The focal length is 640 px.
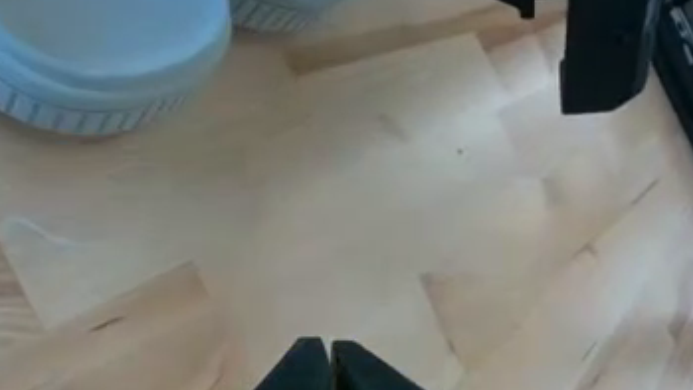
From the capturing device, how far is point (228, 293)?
7.94 inches

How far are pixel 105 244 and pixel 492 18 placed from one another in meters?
0.331

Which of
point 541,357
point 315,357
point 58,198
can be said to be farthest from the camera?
point 541,357

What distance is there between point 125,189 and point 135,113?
2.6cm

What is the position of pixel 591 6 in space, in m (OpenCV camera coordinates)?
(0.061, -0.047, 0.176)

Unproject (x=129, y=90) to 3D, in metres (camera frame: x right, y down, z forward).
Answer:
(-0.055, -0.027, 0.161)

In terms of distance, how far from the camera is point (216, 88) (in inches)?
9.03

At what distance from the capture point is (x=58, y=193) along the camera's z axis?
0.168 meters

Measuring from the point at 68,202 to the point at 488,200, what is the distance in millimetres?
243

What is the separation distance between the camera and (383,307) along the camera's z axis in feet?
0.852

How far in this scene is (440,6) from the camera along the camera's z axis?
0.389m

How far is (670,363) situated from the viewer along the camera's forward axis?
17.26 inches

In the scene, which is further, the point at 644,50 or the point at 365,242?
the point at 365,242

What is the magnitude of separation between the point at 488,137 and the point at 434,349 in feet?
0.495

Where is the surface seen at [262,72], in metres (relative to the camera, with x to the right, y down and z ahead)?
(-0.033, -0.047, 0.251)

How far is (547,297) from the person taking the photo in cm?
36.3

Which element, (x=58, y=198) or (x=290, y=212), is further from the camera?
(x=290, y=212)

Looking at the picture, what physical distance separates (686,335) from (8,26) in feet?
1.567

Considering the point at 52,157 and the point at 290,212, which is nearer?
the point at 52,157

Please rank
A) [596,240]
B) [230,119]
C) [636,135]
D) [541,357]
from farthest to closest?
[636,135]
[596,240]
[541,357]
[230,119]

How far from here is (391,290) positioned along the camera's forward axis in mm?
269

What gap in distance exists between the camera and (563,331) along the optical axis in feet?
1.181

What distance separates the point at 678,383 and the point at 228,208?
1.180ft
